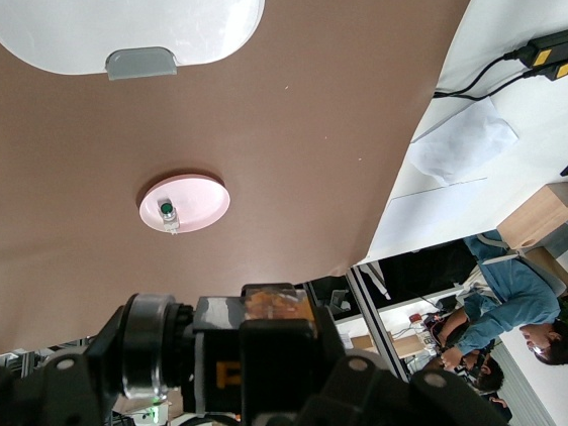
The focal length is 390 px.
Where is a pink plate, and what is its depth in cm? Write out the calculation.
Location: (185, 203)
Endpoints: (140, 203), (228, 203)
Apparent span = 228 − 140 = 88 px
Actual span ≈ 17.9 cm
Depth = focal length × actual span ÷ apparent span = 390 × 17.9 ÷ 88 = 79.3 cm
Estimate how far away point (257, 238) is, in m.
1.001
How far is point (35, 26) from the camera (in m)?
0.315
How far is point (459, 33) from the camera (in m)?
0.637
